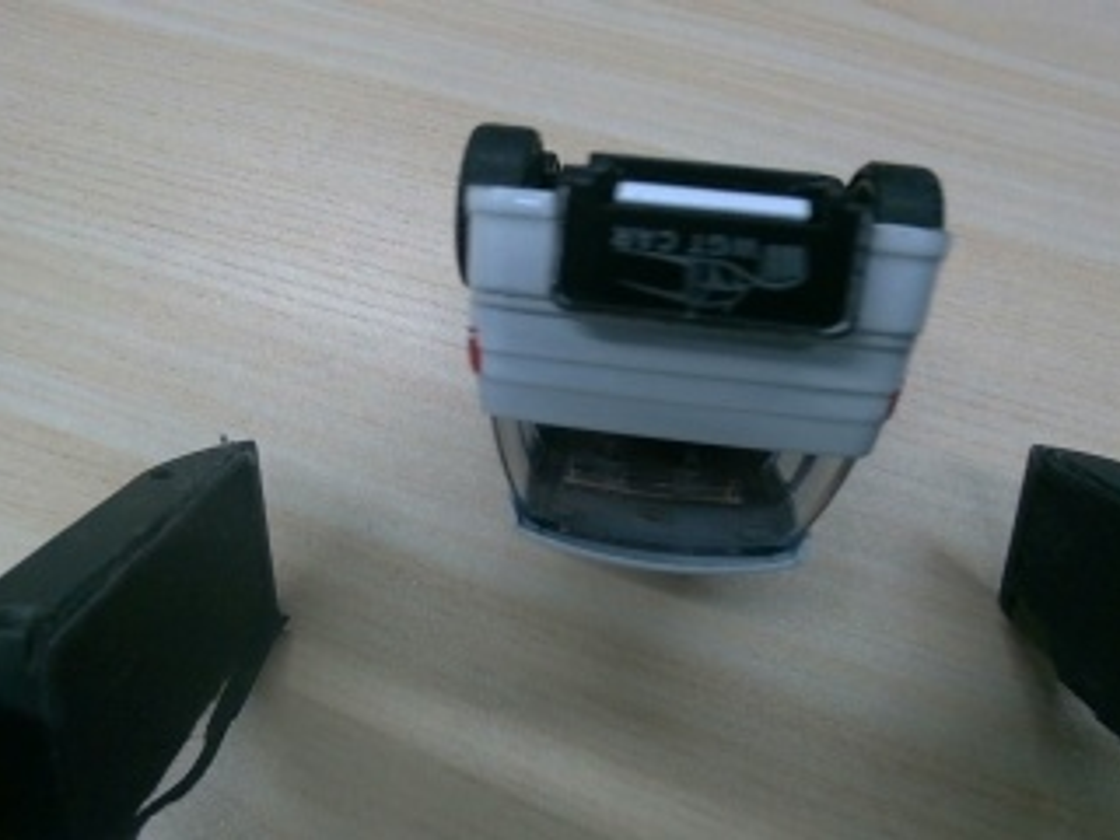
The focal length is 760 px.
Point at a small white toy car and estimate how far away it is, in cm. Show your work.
Pixel: (694, 344)
Endpoints: (469, 335), (905, 379)
Span in the image = sqrt((905 - 469)^2 + (379 - 335)^2) = 438 px
Real span ≈ 3.5 cm
Depth = focal length * real span / span in the image = 760 * 3.5 / 438 = 6.1 cm
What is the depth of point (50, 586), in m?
0.055
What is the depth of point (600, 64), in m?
0.144
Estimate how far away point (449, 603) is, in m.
0.098
